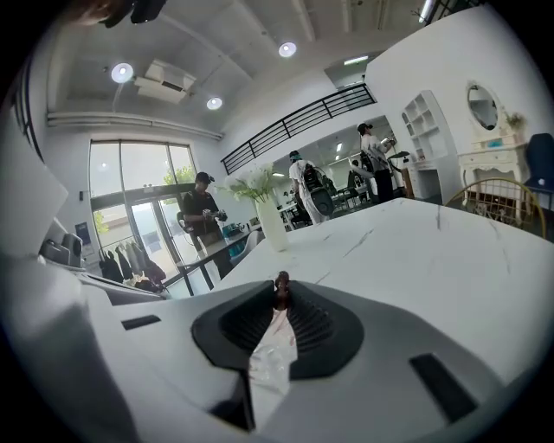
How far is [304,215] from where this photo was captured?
2.96m

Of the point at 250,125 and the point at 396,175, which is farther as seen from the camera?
the point at 250,125

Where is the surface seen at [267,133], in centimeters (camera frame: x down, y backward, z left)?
(-313.6, -426.3, 45.6)

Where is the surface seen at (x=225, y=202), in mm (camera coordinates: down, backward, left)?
(-725, -5126, 2259)

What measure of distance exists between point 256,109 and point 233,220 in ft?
14.99

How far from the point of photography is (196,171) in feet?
14.45

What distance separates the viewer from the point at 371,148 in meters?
1.67

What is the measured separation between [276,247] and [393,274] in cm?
33.5

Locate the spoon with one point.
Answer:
(280,281)

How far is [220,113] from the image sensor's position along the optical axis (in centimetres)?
474.3

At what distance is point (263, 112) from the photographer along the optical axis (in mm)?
4116

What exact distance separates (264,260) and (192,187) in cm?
507.5

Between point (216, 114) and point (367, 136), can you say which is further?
point (216, 114)

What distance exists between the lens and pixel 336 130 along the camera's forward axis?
327.2 cm

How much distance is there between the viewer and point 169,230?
10.472 feet

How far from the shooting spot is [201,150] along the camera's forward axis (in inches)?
178.29

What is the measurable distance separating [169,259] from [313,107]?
21.106 feet

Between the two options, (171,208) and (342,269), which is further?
(171,208)
